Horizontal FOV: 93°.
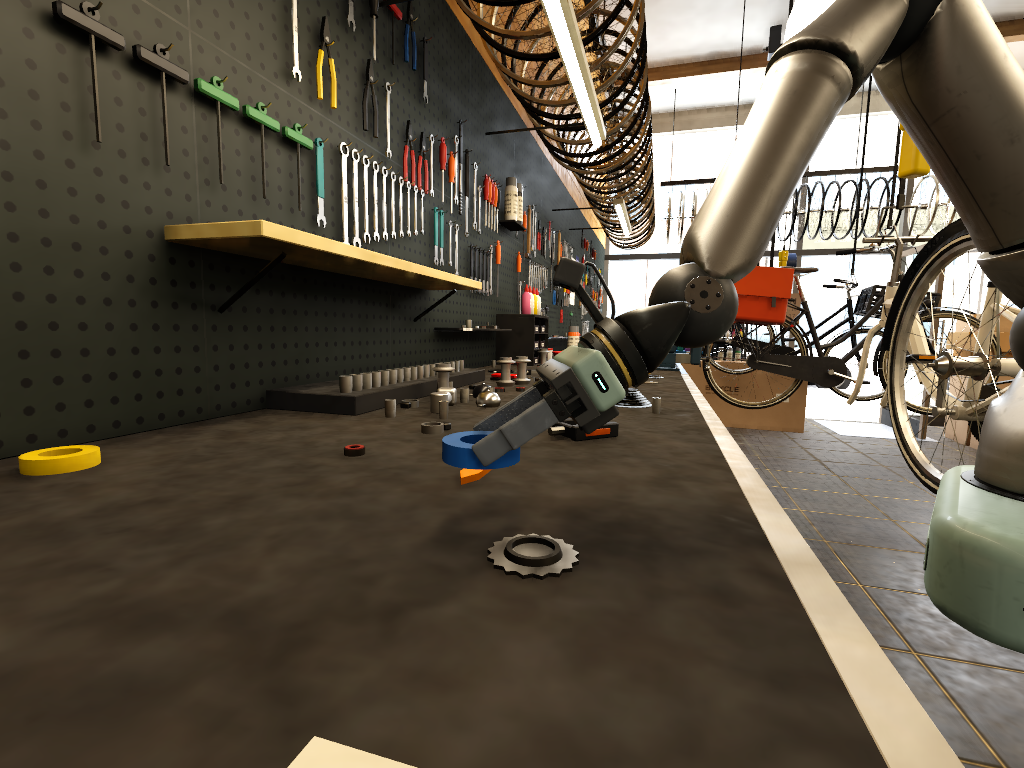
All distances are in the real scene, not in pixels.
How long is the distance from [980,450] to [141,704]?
2.450 feet

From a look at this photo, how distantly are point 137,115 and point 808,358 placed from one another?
3667mm

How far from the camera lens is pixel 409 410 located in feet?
3.386

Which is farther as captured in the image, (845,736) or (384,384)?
(384,384)

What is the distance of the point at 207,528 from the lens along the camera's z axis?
415mm

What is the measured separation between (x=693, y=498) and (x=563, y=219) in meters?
3.701

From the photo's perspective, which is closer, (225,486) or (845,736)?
(845,736)

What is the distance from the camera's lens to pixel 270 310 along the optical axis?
101.7 cm

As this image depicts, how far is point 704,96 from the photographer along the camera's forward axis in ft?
19.641

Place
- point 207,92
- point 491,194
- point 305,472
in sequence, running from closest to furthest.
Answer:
point 305,472
point 207,92
point 491,194

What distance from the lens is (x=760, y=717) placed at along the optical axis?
0.725 feet

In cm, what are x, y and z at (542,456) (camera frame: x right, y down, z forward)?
(4.3, 10.1, 67.4)

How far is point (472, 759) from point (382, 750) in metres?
0.038

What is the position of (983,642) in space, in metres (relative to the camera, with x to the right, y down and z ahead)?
(1.679, 0.921, 1.719)

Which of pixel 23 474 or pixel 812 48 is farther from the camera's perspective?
pixel 23 474

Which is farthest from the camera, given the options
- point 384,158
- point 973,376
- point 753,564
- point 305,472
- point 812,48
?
point 384,158

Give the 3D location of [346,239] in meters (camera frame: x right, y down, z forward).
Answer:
(-0.417, -0.364, 1.217)

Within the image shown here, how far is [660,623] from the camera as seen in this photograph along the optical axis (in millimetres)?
291

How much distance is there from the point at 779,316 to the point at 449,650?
346.9 cm

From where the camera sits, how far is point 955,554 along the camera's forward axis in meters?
0.406

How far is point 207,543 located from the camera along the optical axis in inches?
15.23

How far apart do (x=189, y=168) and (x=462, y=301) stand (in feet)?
4.010

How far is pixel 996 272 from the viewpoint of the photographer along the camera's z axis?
49.0cm
